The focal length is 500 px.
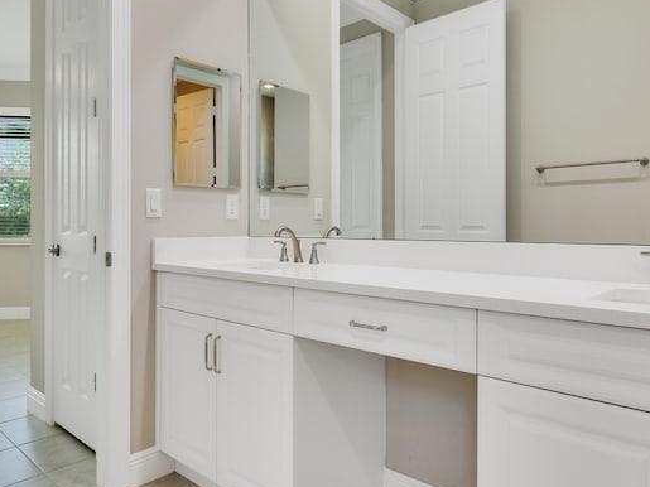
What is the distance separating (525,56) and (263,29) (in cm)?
132

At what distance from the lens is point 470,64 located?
5.49 ft

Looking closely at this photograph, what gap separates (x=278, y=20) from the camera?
2.35 metres

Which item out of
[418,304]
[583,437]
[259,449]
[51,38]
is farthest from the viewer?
[51,38]

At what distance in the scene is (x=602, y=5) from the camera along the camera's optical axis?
4.62ft

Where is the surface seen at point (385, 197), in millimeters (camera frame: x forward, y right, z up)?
(1940, 238, 181)

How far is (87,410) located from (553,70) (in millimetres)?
2363

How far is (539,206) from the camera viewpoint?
5.03 feet

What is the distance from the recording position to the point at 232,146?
238 cm

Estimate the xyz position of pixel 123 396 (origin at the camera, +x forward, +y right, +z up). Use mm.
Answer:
(1985, -786, -597)

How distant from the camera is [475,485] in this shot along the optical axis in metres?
1.64

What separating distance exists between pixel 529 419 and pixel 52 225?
2.43 m

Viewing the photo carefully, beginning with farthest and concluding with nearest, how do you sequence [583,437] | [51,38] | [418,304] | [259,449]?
[51,38] > [259,449] > [418,304] > [583,437]

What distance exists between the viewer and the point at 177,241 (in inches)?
83.8

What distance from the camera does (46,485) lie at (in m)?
2.02

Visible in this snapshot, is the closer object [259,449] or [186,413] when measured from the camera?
[259,449]

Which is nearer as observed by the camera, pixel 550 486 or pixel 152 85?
pixel 550 486

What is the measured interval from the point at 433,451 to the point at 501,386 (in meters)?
0.76

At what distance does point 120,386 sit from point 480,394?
1436 millimetres

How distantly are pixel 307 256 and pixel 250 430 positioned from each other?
2.59ft

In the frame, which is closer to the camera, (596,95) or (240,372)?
(596,95)

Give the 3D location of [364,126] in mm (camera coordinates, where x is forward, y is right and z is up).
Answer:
(2009, 159, 475)

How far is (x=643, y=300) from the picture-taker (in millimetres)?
1237
